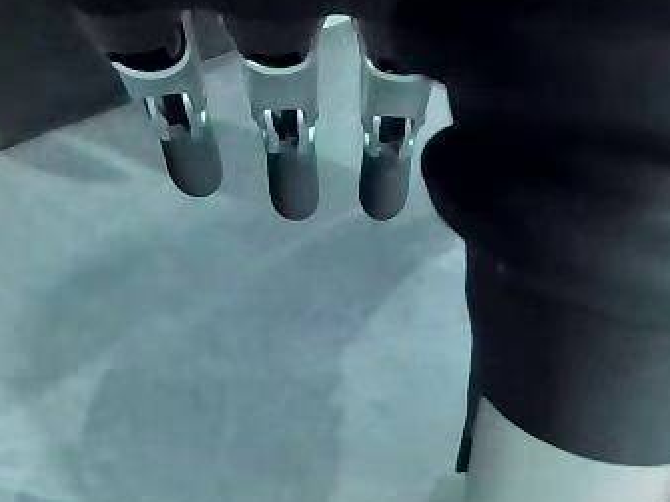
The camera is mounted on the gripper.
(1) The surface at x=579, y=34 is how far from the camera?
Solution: About 46 mm from the camera.
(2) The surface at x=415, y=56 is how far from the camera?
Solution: About 61 mm from the camera.
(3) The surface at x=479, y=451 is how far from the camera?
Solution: About 77 mm from the camera.
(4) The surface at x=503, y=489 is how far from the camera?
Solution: About 74 mm from the camera.
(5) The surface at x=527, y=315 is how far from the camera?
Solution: About 60 mm from the camera.
